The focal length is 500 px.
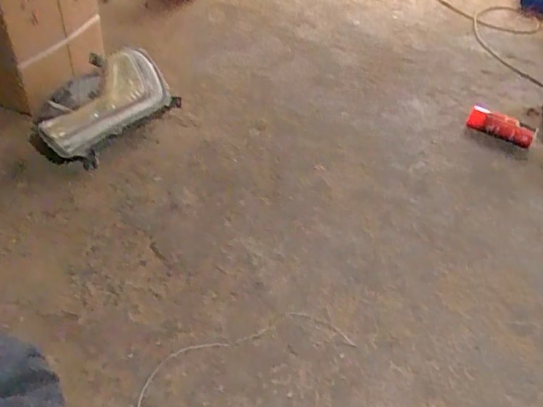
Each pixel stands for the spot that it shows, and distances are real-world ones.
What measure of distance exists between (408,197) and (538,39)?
4.420 ft

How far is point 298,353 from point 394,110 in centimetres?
93.4

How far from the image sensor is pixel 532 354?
104.6 cm

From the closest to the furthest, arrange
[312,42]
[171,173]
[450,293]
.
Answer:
[450,293] → [171,173] → [312,42]

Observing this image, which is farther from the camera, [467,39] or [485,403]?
[467,39]

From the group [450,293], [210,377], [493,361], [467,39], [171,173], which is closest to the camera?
[210,377]

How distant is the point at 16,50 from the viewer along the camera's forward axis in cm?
119.3

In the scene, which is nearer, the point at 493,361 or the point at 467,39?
the point at 493,361

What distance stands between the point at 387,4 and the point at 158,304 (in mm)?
1768

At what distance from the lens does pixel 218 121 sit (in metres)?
1.407

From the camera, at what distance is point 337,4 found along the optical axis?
6.023 ft

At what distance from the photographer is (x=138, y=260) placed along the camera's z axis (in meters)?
1.079

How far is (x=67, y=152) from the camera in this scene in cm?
117.2

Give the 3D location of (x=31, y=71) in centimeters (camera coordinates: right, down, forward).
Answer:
(-62.6, -34.4, 129.3)

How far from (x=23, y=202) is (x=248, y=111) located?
0.654 metres

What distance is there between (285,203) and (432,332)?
0.475 meters

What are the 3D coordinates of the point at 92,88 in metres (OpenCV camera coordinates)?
(-0.474, -0.305, 1.313)

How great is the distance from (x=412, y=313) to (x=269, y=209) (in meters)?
0.425

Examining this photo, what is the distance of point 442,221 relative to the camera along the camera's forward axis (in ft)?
4.219

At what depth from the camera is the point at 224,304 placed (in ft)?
3.414

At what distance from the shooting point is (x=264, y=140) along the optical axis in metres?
1.394

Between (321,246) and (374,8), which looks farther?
(374,8)

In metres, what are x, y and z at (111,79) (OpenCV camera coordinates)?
(-0.421, -0.325, 1.302)
